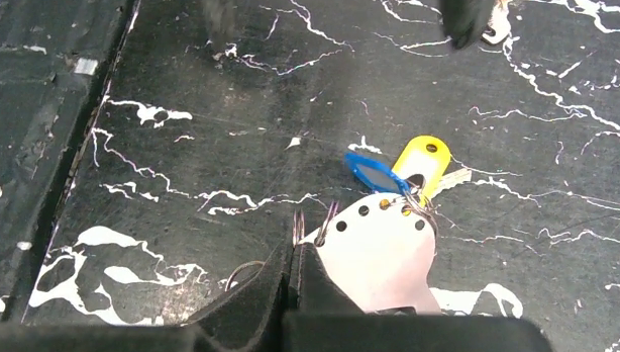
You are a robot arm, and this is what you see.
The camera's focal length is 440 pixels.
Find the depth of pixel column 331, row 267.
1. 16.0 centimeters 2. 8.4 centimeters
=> 1
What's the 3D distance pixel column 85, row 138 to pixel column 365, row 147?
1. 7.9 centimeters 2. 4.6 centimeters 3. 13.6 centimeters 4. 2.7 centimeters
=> 3
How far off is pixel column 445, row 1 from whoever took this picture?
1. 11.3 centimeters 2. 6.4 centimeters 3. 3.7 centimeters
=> 1
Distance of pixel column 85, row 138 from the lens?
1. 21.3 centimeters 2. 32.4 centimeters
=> 1
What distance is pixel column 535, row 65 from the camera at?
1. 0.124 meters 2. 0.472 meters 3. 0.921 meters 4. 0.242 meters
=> 4
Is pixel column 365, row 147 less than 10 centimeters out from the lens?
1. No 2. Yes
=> 1
